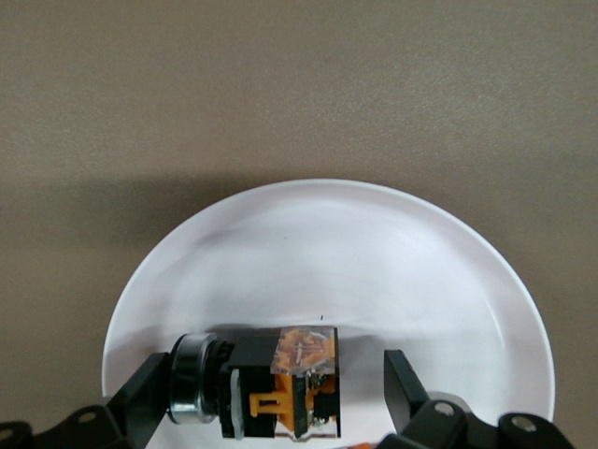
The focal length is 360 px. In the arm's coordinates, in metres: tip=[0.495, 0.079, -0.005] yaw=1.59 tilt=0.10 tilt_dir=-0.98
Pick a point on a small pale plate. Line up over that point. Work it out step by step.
Small pale plate: pixel (374, 263)
Spot straight below the gripper: (277, 357)
Gap right in the picture ≈ 0.043 m
Gap up in the picture ≈ 0.044 m
Picture right, in the arm's axes = (cos(yaw), sin(yaw)) = (cos(1.59), sin(1.59)) = (-0.019, 1.000)
Picture up, in the arm's axes = (-sin(yaw), cos(yaw)) = (-1.000, -0.019)
Move = gap right * picture right + gap up * picture up = 0.043 * (-0.019, 1.000) + 0.044 * (-1.000, -0.019) = (-0.045, 0.042) m
New position = tip + move = (0.495, 0.079) + (-0.045, 0.042) = (0.450, 0.121) m
Distance to move = sqrt((-0.045)^2 + 0.042^2) = 0.062 m
Lined up before moving (within 0.02 m)? 0.062 >= 0.02, so no
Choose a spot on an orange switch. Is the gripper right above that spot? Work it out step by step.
Orange switch: pixel (277, 383)
Spot straight below the gripper: (277, 357)
Gap right in the picture ≈ 0.005 m
Gap up in the picture ≈ 0.008 m (as if seen from straight overhead; perspective puts the point's pixel below the landing spot)
Picture right, in the arm's axes = (cos(yaw), sin(yaw)) = (cos(1.59), sin(1.59)) = (-0.019, 1.000)
Picture up, in the arm's axes = (-sin(yaw), cos(yaw)) = (-1.000, -0.019)
Move = gap right * picture right + gap up * picture up = 0.005 * (-0.019, 1.000) + 0.008 * (-1.000, -0.019) = (-0.008, 0.005) m
New position = tip + move = (0.495, 0.079) + (-0.008, 0.005) = (0.487, 0.084) m
Distance to move = sqrt((-0.008)^2 + 0.005^2) = 0.009 m
Lined up (within 0.02 m)? 0.009 < 0.02, so yes
